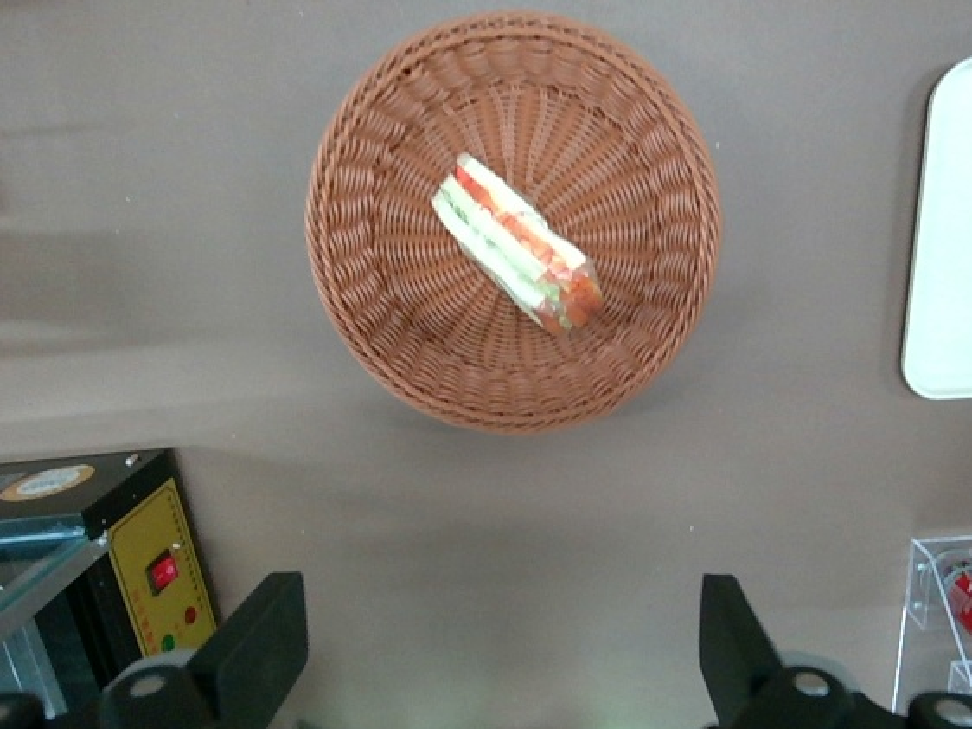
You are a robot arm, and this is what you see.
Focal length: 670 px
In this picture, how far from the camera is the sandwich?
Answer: 17.0 inches
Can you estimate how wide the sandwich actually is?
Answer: 2.0 inches
